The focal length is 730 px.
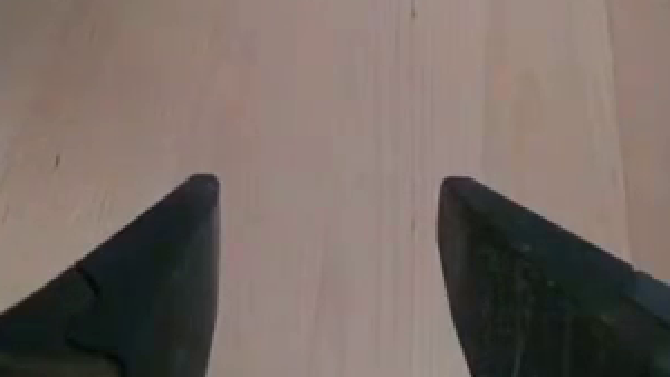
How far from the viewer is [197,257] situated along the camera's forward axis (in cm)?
8.6

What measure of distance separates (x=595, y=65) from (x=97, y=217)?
176mm

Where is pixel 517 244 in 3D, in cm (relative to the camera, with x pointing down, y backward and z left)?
(0.6, -8.8, -2.1)

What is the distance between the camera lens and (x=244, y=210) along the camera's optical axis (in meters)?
0.21

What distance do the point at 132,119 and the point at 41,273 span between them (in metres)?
0.05

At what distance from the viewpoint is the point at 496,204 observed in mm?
100

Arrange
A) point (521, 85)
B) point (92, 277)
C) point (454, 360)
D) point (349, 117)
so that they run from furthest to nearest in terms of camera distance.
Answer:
point (521, 85)
point (349, 117)
point (454, 360)
point (92, 277)

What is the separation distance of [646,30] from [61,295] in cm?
25.7

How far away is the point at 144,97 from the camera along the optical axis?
21.4 cm

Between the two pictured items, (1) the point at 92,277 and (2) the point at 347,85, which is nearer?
(1) the point at 92,277

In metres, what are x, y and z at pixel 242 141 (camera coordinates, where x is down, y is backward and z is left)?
(-0.014, -0.216, 0.028)

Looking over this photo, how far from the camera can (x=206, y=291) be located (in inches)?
3.91

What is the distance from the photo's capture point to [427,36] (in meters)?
0.25

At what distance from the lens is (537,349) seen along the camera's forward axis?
0.08 metres

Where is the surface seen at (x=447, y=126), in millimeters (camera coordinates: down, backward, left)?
(-20, -235, -35)

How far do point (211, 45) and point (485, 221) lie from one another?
0.15 meters

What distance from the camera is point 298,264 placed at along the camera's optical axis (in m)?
0.20

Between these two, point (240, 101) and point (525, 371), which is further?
point (240, 101)

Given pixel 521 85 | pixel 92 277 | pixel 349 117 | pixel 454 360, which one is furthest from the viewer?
pixel 521 85

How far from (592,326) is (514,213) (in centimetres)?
2.7

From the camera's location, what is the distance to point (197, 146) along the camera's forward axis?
8.32 inches

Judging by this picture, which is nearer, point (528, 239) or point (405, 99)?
point (528, 239)

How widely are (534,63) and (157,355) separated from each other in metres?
0.21
